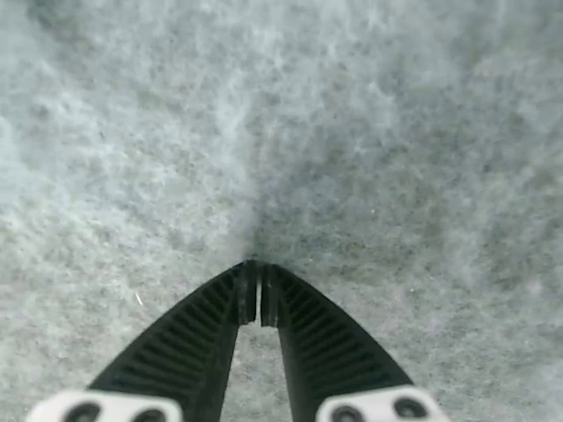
the point at (415, 304) depth value: 122 mm
lens-to-point at (125, 179) distance: 107 mm
the point at (85, 273) distance from lens: 125 mm
3D dist the point at (278, 105) to the point at (163, 60): 28 mm
distance camera to the point at (282, 80): 91 mm
